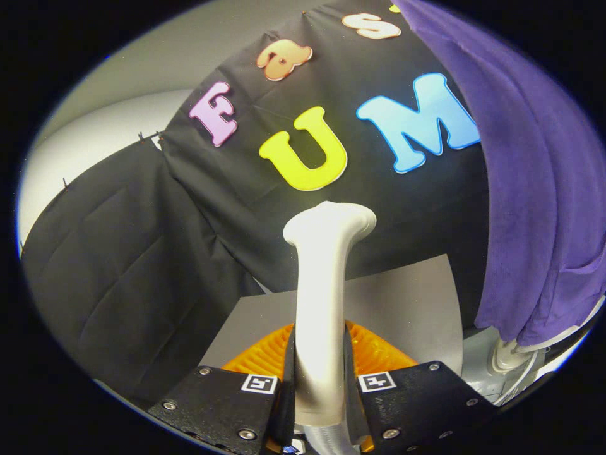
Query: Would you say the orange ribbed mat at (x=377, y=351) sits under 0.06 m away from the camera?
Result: nope
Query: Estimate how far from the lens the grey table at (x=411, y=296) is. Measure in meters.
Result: That's 0.236 m.
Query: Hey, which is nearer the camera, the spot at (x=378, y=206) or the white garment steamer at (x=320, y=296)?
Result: The white garment steamer at (x=320, y=296) is closer.
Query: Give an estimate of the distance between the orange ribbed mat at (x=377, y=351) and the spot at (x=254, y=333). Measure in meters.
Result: My estimate is 0.362 m.
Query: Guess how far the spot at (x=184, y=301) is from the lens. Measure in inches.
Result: The spot at (x=184, y=301) sits about 30.7 in away.
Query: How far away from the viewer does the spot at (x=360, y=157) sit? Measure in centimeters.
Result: 63.2 cm from the camera.
